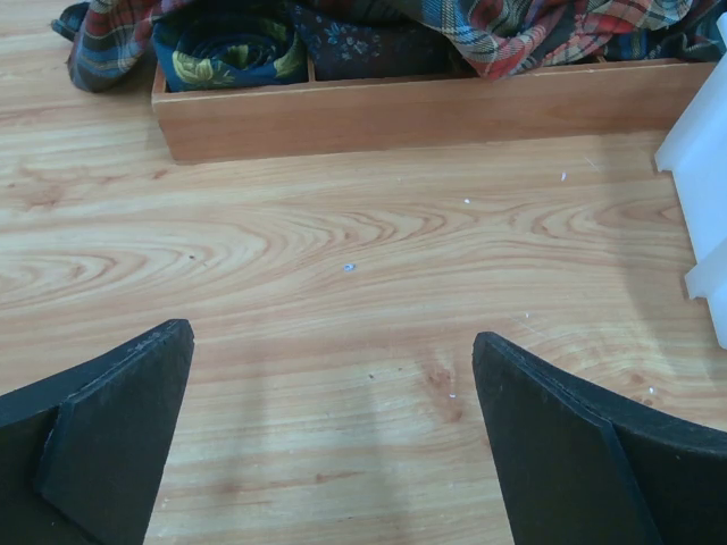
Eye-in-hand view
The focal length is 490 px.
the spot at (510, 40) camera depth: 23.6 cm
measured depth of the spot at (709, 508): 5.9 cm
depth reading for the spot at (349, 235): 27.6 cm
